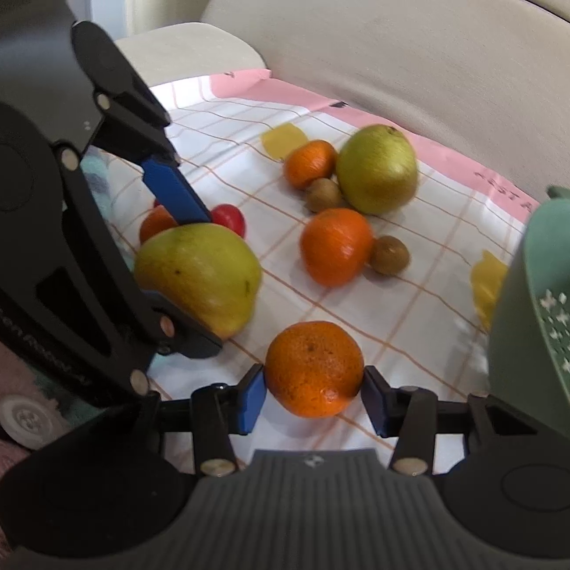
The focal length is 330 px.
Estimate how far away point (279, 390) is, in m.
0.126
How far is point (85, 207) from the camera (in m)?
0.075
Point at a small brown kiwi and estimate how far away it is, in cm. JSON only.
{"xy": [389, 256], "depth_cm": 19.7}
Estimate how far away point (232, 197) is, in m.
0.245
